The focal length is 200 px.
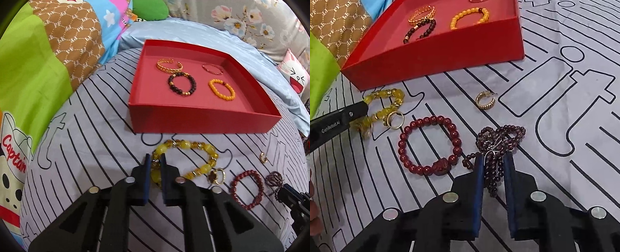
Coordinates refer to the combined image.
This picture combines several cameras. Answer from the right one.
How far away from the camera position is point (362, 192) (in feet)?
0.585

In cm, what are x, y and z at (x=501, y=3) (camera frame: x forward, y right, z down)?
(26.1, 5.1, -19.2)

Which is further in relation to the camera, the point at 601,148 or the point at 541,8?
the point at 541,8

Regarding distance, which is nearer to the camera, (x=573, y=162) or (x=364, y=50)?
(x=573, y=162)

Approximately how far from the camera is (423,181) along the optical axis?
0.160 m

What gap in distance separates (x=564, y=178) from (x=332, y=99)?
37.0cm

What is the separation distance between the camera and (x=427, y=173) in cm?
15.9

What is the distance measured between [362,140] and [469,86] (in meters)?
0.142

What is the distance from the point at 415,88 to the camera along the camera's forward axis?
22.0cm

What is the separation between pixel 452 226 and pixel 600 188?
0.103 m

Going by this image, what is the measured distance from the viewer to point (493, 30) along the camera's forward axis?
15.5cm

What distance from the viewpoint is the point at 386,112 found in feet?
0.706

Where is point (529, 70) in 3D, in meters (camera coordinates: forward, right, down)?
(0.176, 0.061, -0.054)

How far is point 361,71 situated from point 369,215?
0.170 metres

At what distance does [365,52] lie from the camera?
26.9 cm

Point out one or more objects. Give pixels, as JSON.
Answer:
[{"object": "tangled dark garnet bead strand", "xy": [499, 142]}, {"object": "yellow bracelet", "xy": [386, 101]}]

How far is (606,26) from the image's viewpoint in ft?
0.555

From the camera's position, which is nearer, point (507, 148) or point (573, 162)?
point (573, 162)
